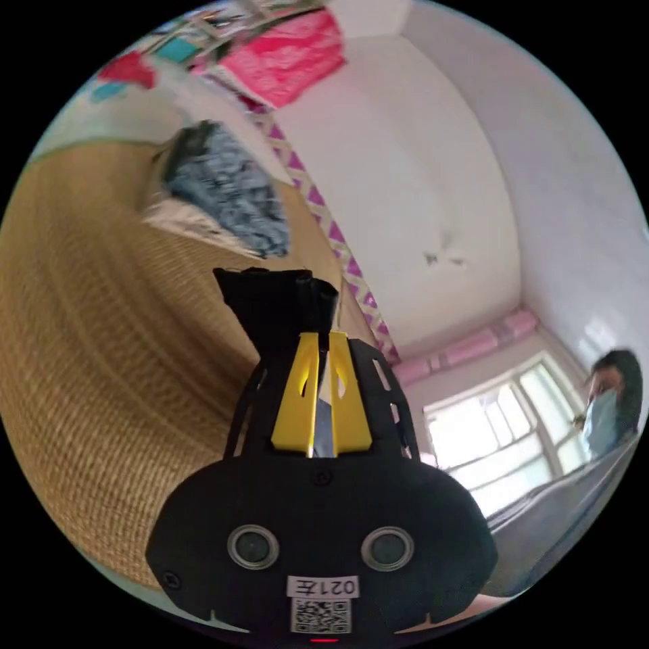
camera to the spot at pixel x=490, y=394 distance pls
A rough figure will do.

191 cm

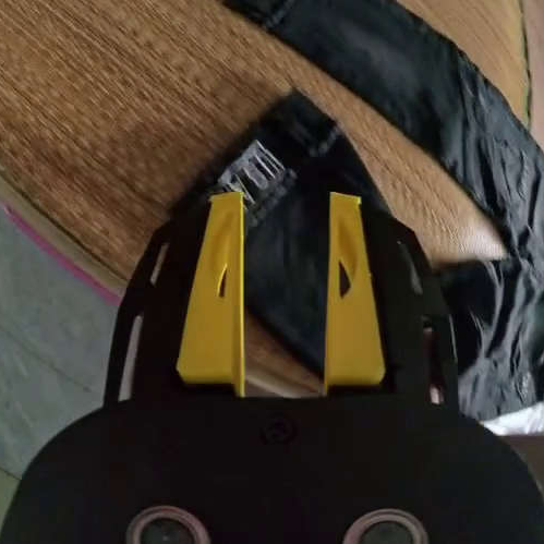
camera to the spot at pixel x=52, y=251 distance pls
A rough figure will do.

21 cm

